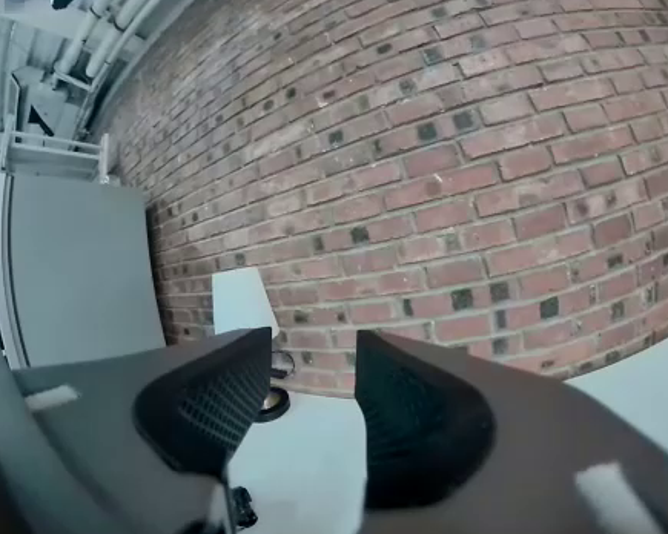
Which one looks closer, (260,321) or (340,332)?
(260,321)

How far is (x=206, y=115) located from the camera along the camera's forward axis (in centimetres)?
61.1

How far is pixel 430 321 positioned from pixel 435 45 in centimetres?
60.6

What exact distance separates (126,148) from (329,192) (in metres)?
1.251

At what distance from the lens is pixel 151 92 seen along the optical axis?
73.4cm

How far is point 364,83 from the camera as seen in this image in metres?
0.425

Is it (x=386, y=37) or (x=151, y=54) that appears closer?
(x=386, y=37)

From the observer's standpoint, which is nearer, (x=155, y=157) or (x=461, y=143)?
(x=461, y=143)

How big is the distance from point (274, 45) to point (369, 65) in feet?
1.081

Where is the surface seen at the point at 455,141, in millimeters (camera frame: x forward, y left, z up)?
(393, -248, 238)

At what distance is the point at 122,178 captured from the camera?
2.979 ft

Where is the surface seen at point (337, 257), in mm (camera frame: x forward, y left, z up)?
(530, -7, 22)

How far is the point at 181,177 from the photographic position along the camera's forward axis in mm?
694

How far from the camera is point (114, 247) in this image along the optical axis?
60.5 cm

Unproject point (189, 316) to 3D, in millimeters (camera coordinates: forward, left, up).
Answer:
(782, 527, -204)

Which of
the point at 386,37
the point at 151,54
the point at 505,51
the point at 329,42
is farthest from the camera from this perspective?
the point at 151,54

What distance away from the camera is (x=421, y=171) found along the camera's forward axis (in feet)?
1.407

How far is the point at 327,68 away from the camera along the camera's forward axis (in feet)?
1.457

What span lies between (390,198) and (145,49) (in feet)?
5.680

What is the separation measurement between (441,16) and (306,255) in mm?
671

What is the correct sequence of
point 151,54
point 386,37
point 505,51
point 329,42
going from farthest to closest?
point 151,54
point 329,42
point 386,37
point 505,51

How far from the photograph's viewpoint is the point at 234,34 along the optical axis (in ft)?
1.691

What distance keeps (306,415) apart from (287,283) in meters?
0.329
